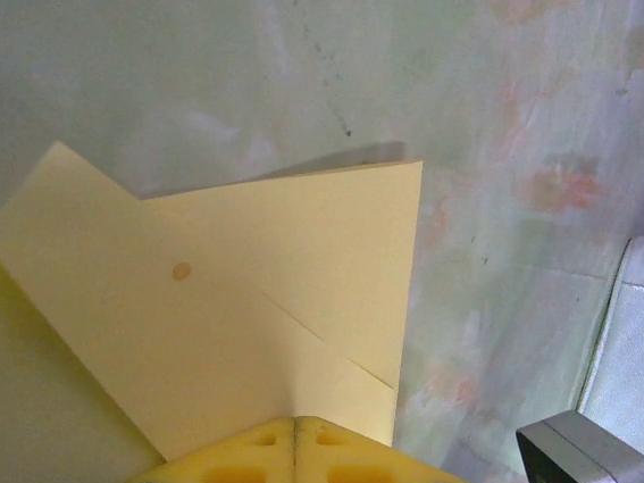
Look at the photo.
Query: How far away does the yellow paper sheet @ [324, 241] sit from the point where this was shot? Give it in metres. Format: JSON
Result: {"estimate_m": 0.089}
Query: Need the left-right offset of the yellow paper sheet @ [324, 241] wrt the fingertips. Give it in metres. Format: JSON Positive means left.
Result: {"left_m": -0.006}
